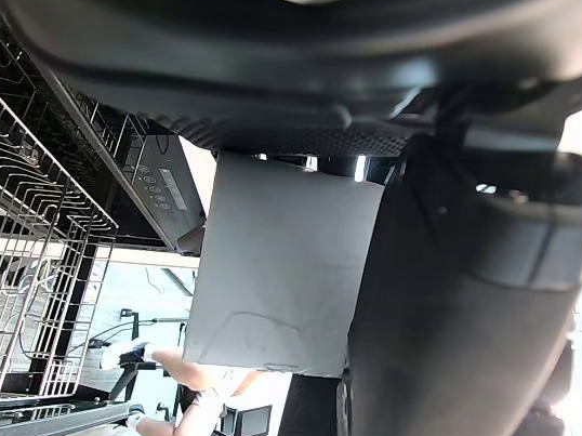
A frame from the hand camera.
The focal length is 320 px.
lens-to-spot at pixel (289, 260) distance ... 3 inches
nearest pick (the spot at pixel (249, 353), the spot at pixel (561, 167)) ... the spot at pixel (561, 167)
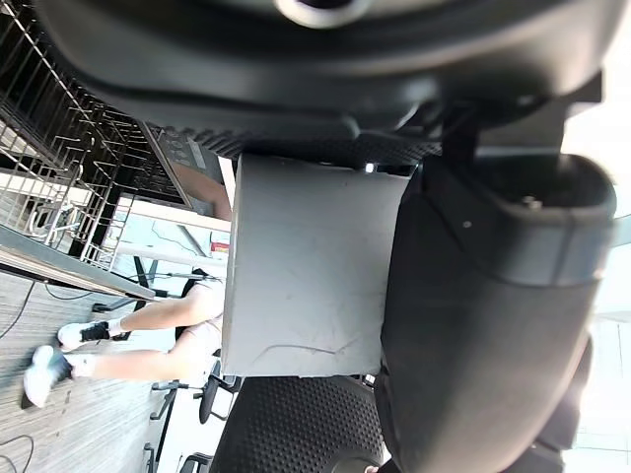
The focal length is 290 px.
lens-to-spot at pixel (282, 178) distance ... 3 inches
nearest pick (the spot at pixel (538, 235), the spot at pixel (351, 220)) ... the spot at pixel (538, 235)
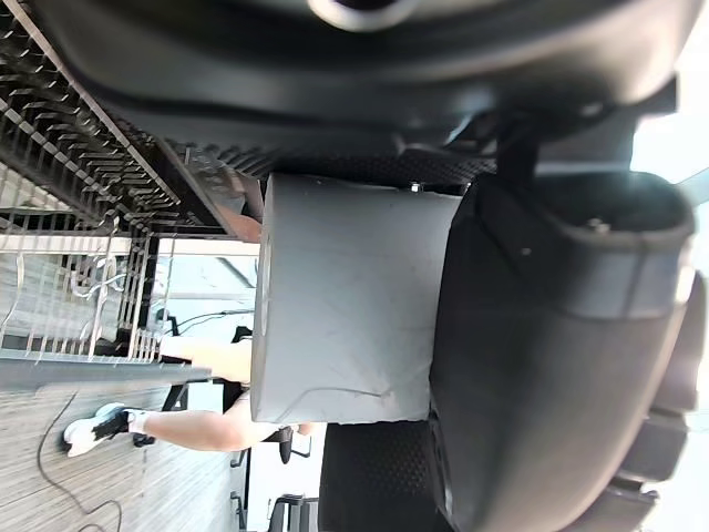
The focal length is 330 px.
lens-to-spot at pixel (552, 165) distance ... 2 inches
nearest pick (the spot at pixel (67, 106), the spot at pixel (23, 499)) ... the spot at pixel (67, 106)
